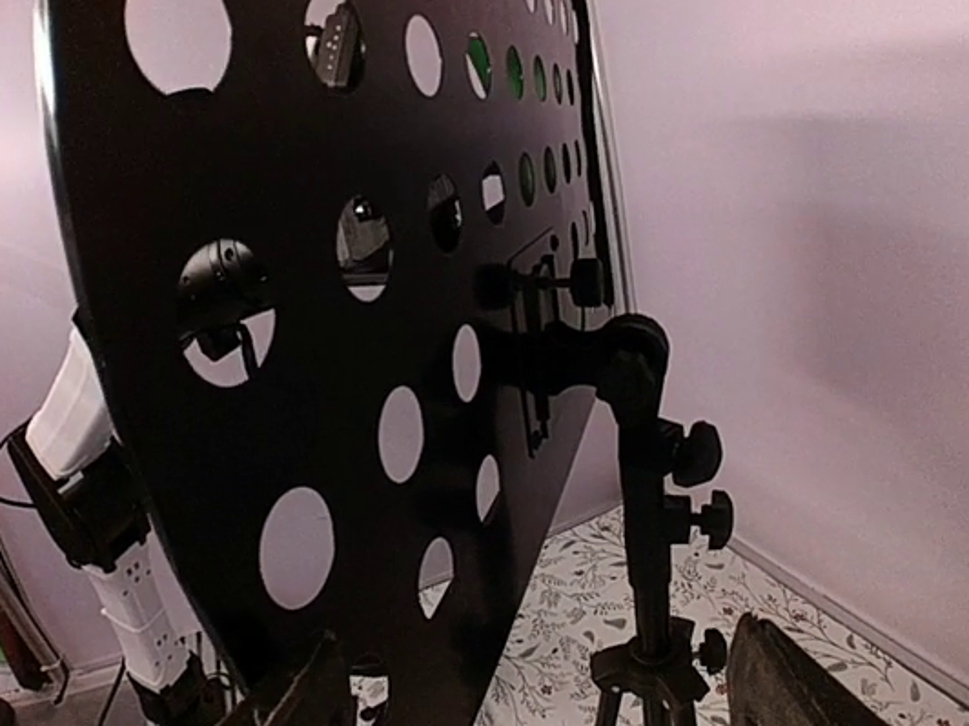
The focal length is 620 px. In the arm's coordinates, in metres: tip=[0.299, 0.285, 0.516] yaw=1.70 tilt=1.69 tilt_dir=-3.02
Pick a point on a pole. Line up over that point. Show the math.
Pole: pixel (649, 512)
Where the gripper would land: below the image
Error right in the image ≈ 0.039 m
Error up in the image ≈ 0.166 m
Image right, in the arm's axes = (cos(yaw), sin(yaw)) = (cos(1.70), sin(1.70)) = (-0.129, 0.992)
Image up, in the arm's axes = (-sin(yaw), cos(yaw)) = (-0.992, -0.129)
Move = error right × image right + error up × image up = 0.039 × (-0.129, 0.992) + 0.166 × (-0.992, -0.129) = (-0.170, 0.017) m
Target = tip + move = (0.299, 0.285) + (-0.170, 0.017) = (0.129, 0.302) m
Length of the move = √((-0.170)² + 0.017²) = 0.171 m
Already lined up (within 0.02 m)? 0.171 ≥ 0.02, so no
